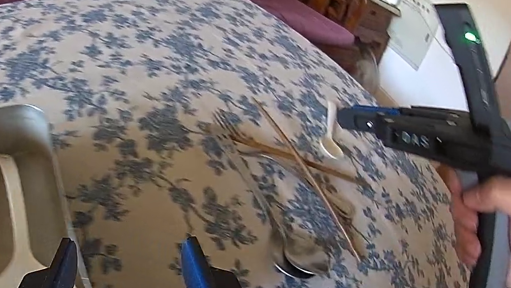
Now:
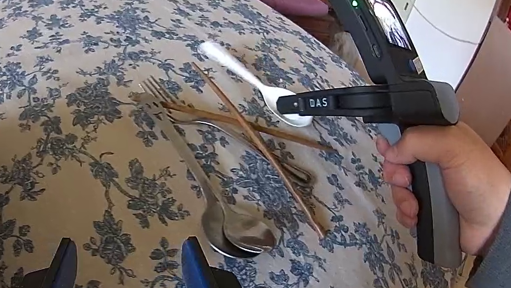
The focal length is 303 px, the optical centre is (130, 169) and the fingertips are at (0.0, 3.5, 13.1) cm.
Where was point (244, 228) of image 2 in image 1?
[307, 254]
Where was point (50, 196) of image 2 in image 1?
[133, 218]
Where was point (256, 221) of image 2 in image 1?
[314, 248]
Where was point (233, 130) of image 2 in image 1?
[288, 163]
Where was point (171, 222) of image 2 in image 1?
[242, 246]
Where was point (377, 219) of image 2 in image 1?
[402, 247]
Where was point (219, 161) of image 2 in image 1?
[278, 192]
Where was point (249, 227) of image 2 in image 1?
[311, 254]
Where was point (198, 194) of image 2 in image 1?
[264, 221]
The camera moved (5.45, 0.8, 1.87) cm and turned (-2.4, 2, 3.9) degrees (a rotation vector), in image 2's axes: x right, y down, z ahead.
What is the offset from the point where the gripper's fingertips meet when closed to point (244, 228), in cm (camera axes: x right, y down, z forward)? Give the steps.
Match in image 1: (307, 254)
Lens distortion: too large to triangulate
Estimated depth ≈ 19.3 cm
Right of the camera ≈ 7.8 cm
Down from the camera ≈ 3.9 cm
Offset = (right, down, depth) - fingertips = (7.8, 3.9, 19.3) - (0.0, 3.5, 13.1) = (7.8, 0.4, 6.2) cm
Between the fingers? no
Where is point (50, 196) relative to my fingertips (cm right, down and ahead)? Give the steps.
Match in image 1: (133, 218)
Lens distortion: small
Without the rotation = (133, 218) rotated by (2.4, -2, -3.9) degrees = (125, 205)
Shift in x = 125 - 50 = 75 px
Pixels from centre = 125 - 130 = -5 px
Depth = (focal length * move right - pixels from centre * move ahead) / shift = (303 * 5.45 - (-5) * 1.87) / 75 = (1651.35 - (-9.35)) / 75 = 1660.7 / 75 = 22.1 cm
Right of the camera ≈ -6.0 cm
Down from the camera ≈ 2.0 cm
Offset = (right, down, depth) - fingertips = (-6.0, 2.0, 22.1) - (0.0, 3.5, 13.1) = (-6.0, -1.5, 9.0) cm
Between the fingers? no
